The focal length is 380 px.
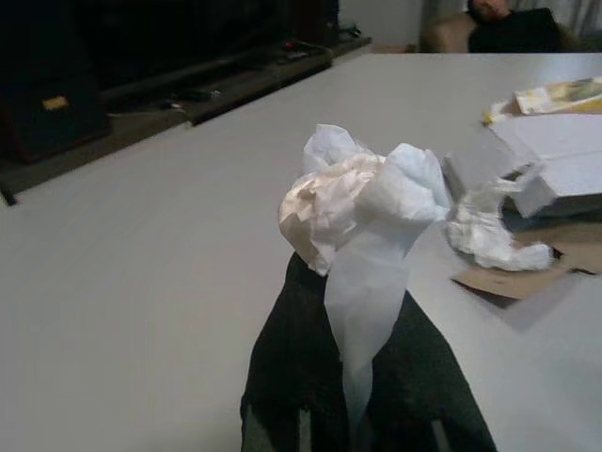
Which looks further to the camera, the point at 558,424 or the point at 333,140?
the point at 558,424

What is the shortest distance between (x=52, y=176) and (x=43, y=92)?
183mm

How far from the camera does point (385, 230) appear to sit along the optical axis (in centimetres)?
6.5

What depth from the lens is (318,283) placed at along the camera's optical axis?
0.234 feet

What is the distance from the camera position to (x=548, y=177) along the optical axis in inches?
11.08

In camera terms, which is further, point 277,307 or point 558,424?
point 558,424

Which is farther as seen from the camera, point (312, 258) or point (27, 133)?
point (27, 133)

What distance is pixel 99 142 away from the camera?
93.4 cm

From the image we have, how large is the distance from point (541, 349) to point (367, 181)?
0.20 m

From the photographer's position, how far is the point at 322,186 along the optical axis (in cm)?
7.5

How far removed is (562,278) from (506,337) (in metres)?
0.07

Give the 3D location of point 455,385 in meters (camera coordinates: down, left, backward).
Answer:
(0.026, -0.025, -0.061)

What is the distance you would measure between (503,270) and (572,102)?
11.76 inches

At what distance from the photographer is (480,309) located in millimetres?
242

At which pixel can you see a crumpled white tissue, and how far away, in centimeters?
(362, 212), 6.7 centimeters

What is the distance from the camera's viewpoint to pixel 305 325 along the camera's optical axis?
2.56 inches

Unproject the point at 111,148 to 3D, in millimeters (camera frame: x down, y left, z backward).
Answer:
(-193, 474, -952)

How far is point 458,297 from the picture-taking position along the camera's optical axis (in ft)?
0.83
